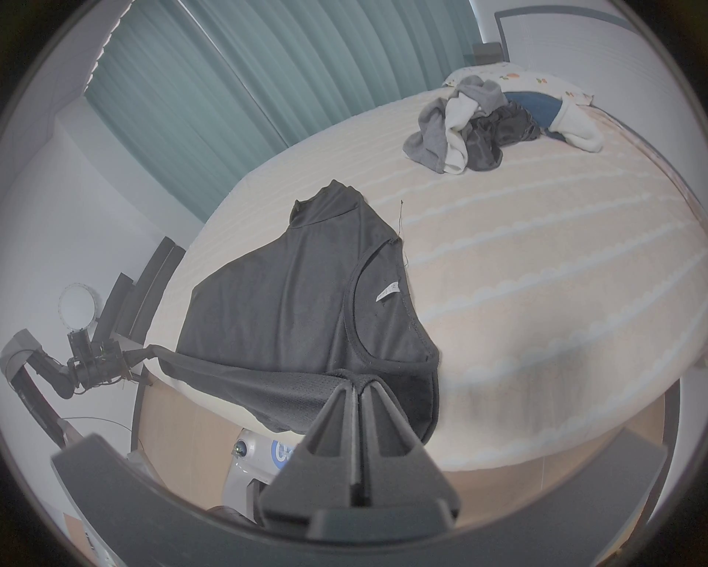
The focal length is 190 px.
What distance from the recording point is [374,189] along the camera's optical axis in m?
0.373

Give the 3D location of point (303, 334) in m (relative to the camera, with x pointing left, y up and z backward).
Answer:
(0.068, -0.069, -0.250)

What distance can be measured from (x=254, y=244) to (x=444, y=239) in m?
0.456

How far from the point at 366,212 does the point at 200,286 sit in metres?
0.536

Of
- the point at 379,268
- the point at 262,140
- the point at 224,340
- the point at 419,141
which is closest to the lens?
the point at 379,268

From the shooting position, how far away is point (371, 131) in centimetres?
61.4

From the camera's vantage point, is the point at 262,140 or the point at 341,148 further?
the point at 262,140

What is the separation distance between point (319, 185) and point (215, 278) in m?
0.392

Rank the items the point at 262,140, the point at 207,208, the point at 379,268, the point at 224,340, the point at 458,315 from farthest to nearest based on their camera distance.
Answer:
the point at 207,208, the point at 262,140, the point at 224,340, the point at 379,268, the point at 458,315

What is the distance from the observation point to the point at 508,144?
0.290 m

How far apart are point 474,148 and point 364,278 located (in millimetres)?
315

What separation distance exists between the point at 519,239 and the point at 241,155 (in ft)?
6.863

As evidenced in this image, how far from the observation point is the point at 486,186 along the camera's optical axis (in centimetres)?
25.8

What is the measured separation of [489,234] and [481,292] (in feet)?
0.290

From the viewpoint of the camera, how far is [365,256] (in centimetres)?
27.2

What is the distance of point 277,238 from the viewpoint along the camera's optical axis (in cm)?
43.2

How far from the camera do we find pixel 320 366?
216 millimetres

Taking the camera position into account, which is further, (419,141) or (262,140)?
(262,140)

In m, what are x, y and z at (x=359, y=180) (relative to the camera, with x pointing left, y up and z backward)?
(-0.013, 0.244, -0.420)

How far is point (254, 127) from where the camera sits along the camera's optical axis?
1.212 metres

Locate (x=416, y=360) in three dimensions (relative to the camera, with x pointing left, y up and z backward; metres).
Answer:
(-0.062, -0.076, -0.178)

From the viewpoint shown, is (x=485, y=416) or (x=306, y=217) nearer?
(x=485, y=416)

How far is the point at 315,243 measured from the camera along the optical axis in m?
0.344
